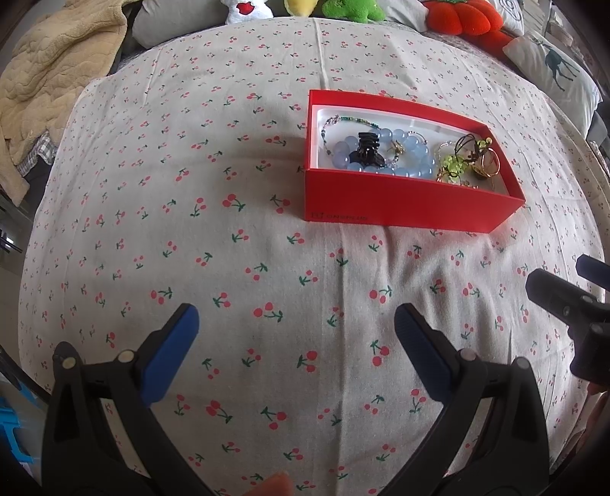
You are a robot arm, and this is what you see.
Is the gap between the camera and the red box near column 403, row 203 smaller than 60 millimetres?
no
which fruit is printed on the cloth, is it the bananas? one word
Cherries
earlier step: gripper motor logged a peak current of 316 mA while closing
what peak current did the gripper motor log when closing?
316 mA
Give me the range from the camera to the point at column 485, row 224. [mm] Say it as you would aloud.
one hundred forty-nine millimetres
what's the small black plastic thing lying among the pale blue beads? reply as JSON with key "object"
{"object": "hair clip"}
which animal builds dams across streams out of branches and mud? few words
The beaver
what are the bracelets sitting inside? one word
Box
